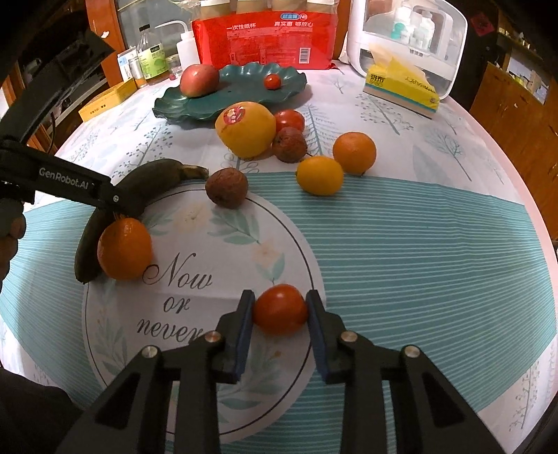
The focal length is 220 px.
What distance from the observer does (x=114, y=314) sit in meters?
0.12

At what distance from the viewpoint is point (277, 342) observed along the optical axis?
0.386 ft

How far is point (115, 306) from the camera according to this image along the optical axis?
0.409 feet

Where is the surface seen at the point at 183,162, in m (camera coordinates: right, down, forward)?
(-0.101, -0.081, 0.197)

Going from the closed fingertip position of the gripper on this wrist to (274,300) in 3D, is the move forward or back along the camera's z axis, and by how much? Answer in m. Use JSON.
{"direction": "back", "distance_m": 0.022}

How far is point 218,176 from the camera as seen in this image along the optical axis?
0.15 m

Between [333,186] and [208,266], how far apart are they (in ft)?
0.35

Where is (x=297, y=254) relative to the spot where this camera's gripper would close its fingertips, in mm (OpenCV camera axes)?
(11, -27, 16)

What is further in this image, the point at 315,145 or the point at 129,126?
the point at 129,126

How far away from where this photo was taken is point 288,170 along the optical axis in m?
0.18

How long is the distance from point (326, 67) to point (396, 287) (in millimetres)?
475

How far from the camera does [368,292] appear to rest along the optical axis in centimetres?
13.0

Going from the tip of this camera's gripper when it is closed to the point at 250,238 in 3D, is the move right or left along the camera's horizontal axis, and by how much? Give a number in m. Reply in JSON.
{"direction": "left", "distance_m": 0.022}

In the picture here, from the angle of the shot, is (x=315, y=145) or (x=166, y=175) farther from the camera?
(x=315, y=145)

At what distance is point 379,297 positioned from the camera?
0.421ft

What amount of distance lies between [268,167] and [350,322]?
0.15 meters

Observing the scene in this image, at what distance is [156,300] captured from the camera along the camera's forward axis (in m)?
0.13

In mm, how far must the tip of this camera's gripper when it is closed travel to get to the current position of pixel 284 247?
37

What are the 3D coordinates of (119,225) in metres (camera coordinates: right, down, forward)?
(-0.114, -0.010, 0.120)

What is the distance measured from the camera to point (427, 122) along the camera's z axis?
0.25 meters

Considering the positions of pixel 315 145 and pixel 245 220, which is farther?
pixel 315 145

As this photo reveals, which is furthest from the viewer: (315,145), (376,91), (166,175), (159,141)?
(376,91)

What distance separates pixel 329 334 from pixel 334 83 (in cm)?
41.0

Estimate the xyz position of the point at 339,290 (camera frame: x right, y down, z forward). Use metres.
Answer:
(0.039, 0.033, 0.132)

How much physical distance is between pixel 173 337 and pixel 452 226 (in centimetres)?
24.9

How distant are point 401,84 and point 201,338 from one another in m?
0.41

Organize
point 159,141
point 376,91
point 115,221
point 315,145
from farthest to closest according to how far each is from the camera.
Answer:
1. point 376,91
2. point 159,141
3. point 315,145
4. point 115,221
